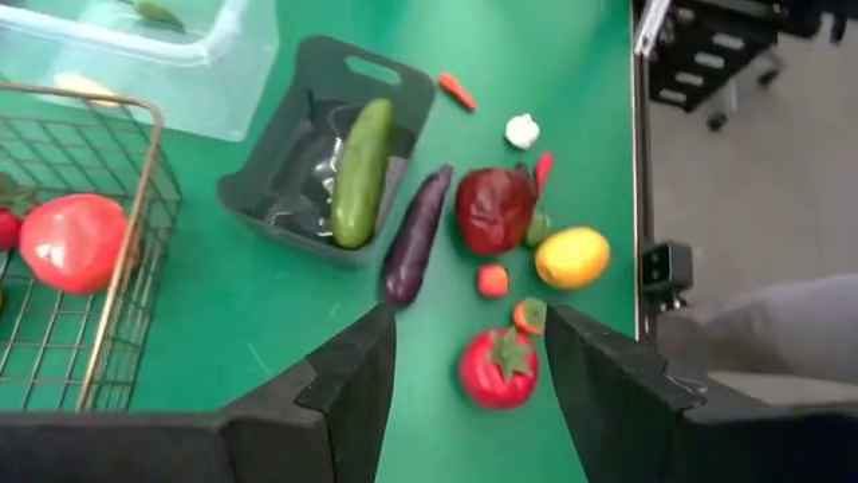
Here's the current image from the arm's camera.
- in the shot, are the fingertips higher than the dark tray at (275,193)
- No
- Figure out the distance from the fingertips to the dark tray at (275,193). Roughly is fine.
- 0.37 meters
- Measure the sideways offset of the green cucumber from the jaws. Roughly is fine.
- Left by 0.08 meters
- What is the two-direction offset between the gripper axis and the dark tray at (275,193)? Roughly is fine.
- Left by 0.17 meters, down by 0.04 meters
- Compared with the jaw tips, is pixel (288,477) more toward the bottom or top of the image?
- Bottom
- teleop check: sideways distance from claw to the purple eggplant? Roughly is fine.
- Left by 0.03 meters
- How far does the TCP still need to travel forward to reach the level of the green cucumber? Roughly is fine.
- 0.32 meters
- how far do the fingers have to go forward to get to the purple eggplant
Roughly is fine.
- 0.27 meters
